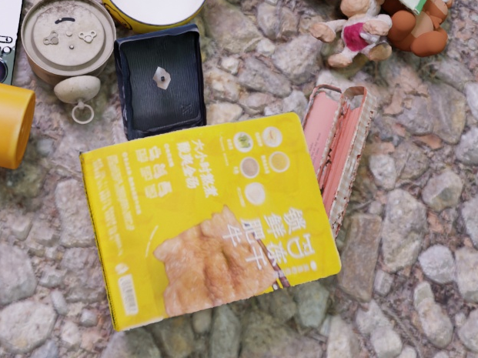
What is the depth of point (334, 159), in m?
0.72
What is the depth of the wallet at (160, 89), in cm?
71.4
